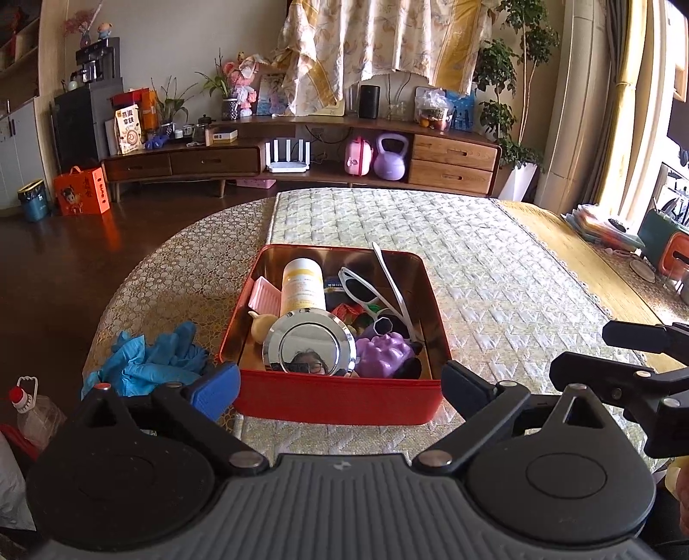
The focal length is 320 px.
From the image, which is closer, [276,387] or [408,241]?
[276,387]

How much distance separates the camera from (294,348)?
25.4 centimetres

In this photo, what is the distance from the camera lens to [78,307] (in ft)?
3.406

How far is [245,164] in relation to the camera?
1710mm

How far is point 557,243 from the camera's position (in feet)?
1.906

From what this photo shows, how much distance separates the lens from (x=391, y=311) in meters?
0.331

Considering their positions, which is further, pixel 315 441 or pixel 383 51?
pixel 383 51

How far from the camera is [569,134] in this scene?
1414 mm

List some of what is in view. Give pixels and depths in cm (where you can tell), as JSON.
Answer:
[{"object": "red tin", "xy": [335, 398], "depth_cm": 23.4}, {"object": "purple knobbly toy", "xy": [385, 354], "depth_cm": 25.5}, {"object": "round chrome mirror", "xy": [311, 344]}, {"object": "yellow band", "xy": [302, 272]}]

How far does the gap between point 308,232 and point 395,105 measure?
5.557 feet

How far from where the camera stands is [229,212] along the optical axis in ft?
1.936

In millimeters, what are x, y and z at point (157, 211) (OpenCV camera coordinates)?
(-1119, -460, 1706)

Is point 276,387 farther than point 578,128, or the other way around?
point 578,128

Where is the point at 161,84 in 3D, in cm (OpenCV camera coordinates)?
(-124.0, -139.8, 164.6)

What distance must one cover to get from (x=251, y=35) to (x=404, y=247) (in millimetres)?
1879

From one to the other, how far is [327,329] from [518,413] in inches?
7.86

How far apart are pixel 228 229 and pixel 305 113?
4.996 feet

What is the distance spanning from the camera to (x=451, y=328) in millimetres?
360
